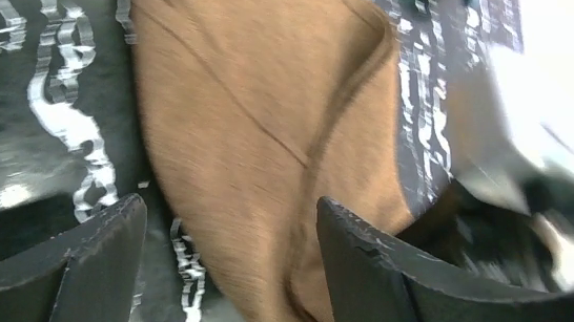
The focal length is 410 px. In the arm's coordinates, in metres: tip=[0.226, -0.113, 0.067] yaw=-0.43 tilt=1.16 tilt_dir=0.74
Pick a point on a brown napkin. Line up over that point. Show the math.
Brown napkin: pixel (266, 61)
Where the gripper would land: (148, 207)
Offset right in the image ≈ 0.071 m
Offset up in the image ≈ 0.089 m
Image right, in the arm's axes = (cos(yaw), sin(yaw)) = (cos(-0.43), sin(-0.43)) = (0.909, -0.417)
Image up, in the arm's axes = (-sin(yaw), cos(yaw)) = (0.417, 0.909)
Move = offset right × image right + offset up × image up = 0.071 × (0.909, -0.417) + 0.089 × (0.417, 0.909) = (0.102, 0.051) m
Target = tip + move = (0.226, -0.113) + (0.102, 0.051) = (0.328, -0.062) m
Distance to move = √(0.102² + 0.051²) = 0.114 m
Lined up already (within 0.02 m)? 0.114 ≥ 0.02, so no
